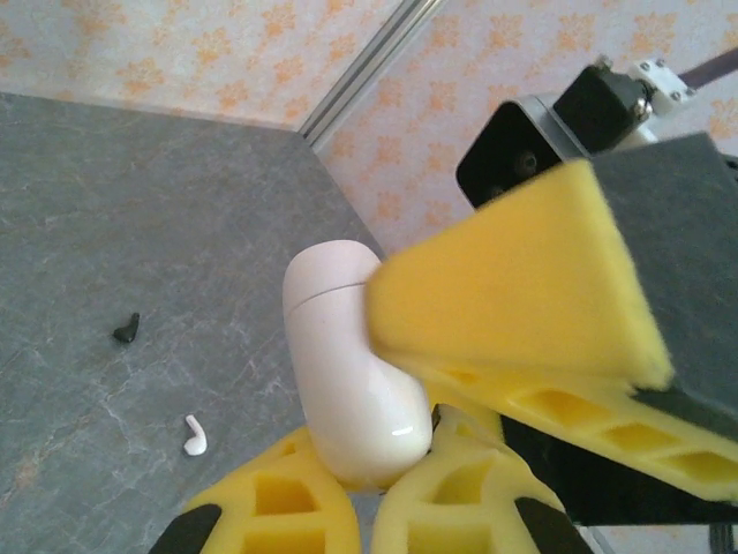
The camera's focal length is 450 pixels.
(1) Roughly how far is the point at x=589, y=167 from the white charging case at pixel x=347, y=347 in the actual scene?
Solution: Roughly 0.044 metres
(2) Roughly how far is the point at x=492, y=381 from the point at x=660, y=256 in the actual scene?
Solution: Roughly 0.027 metres
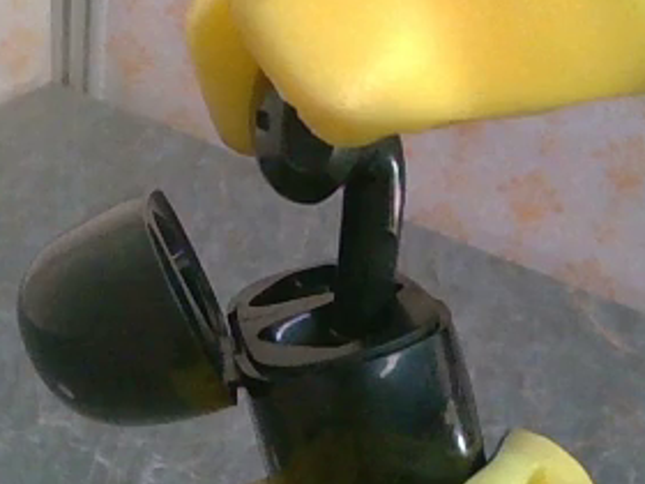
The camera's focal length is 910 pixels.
(3) Roughly how far is the black case at pixel x=353, y=429 from the black earbud at pixel x=362, y=210 in the actual scene?
Solution: Roughly 0.022 metres
(4) Roughly how far is the point at x=291, y=303 from the point at x=528, y=303 in the actual scene?
Solution: Roughly 0.643 metres
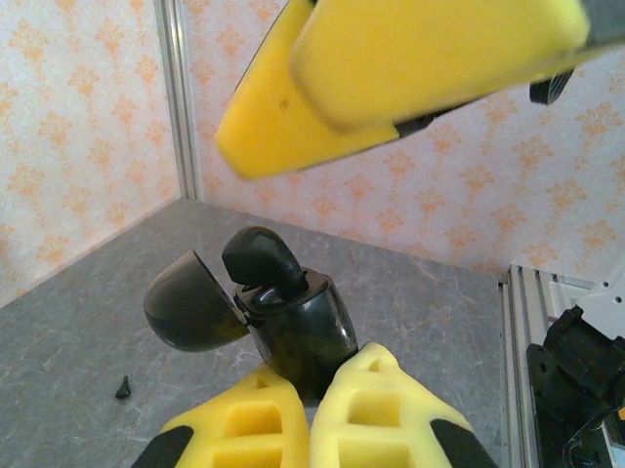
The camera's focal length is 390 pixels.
(5) Roughly how far is the hinged lid at pixel x=187, y=307 from the charging case at pixel x=302, y=331 in the actual scene?
Solution: Roughly 0.024 metres
(6) Roughly how far is the grey table at pixel x=439, y=303 from the point at x=544, y=225 in the actual scene?
Solution: Roughly 0.248 metres
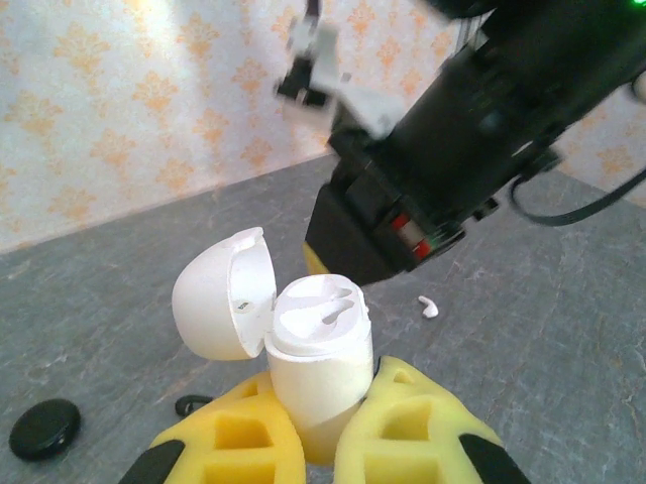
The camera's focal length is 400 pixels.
(7) Roughly how far is the point at x=580, y=65 from the loose white earbud at pixel x=429, y=306 in the actual scene?
Solution: Roughly 0.337 metres
(8) Roughly how far is the point at x=76, y=215 from the white case at pixel x=319, y=338 in the actual scene?
Solution: Roughly 0.590 metres
